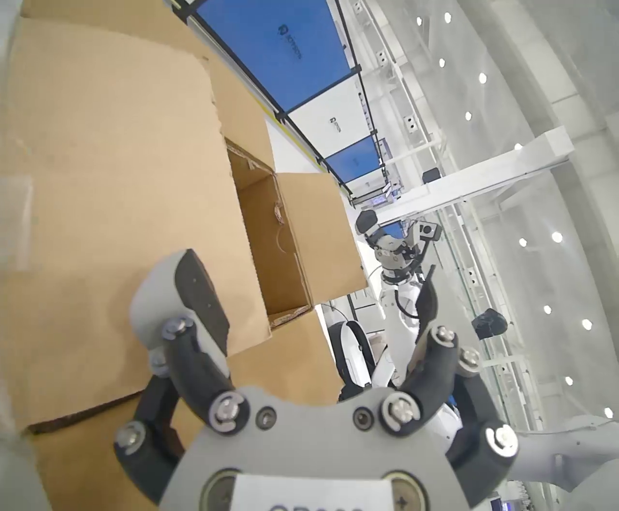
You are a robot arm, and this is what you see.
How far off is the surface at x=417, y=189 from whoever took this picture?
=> 18.3 ft
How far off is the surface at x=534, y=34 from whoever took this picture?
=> 11.1 ft
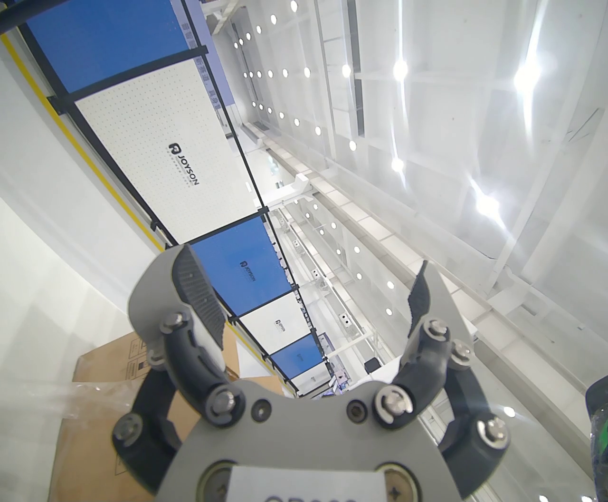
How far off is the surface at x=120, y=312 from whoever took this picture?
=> 1.6 ft
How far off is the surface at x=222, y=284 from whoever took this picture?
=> 9.8 ft
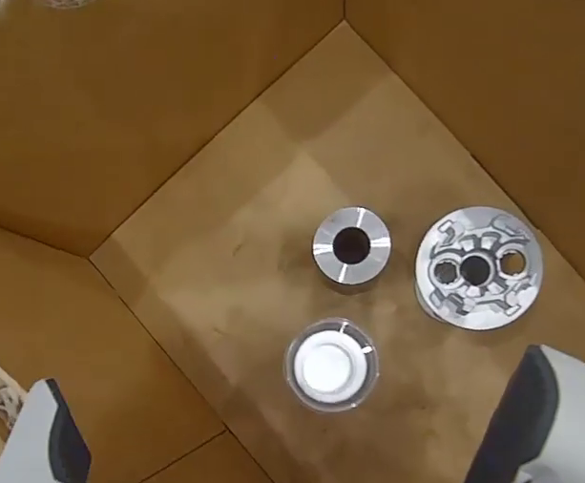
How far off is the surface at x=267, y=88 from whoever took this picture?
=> 1.0 ft
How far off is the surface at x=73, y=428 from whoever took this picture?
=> 0.3 ft
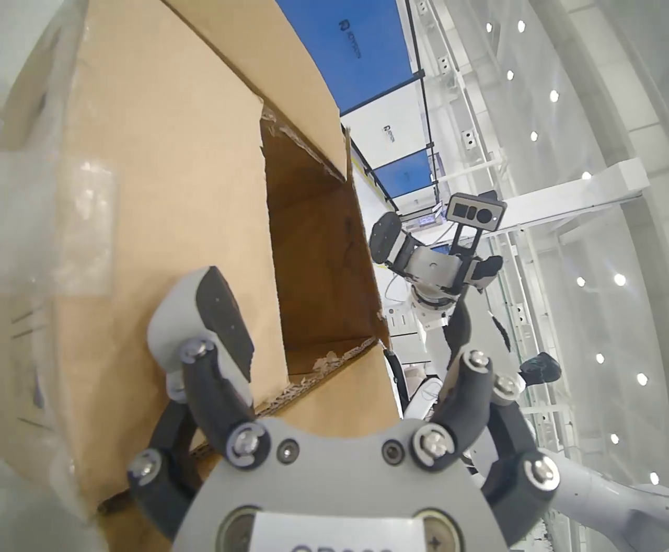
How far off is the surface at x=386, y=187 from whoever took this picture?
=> 15.3 ft
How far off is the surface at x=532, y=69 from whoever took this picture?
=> 14.6 ft
